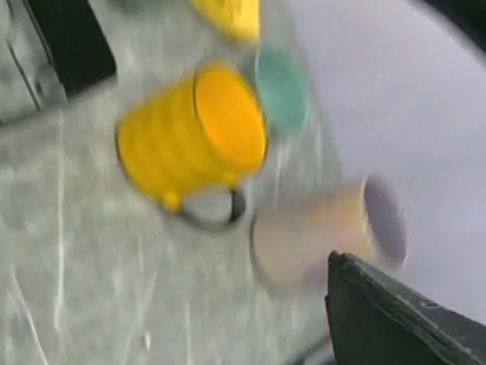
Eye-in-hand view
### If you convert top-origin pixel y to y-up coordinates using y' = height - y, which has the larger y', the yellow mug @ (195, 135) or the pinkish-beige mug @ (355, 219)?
The yellow mug.

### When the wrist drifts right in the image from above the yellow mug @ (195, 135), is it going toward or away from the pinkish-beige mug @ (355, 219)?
Toward.

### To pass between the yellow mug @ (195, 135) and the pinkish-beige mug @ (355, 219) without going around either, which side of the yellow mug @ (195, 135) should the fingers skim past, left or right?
Right.

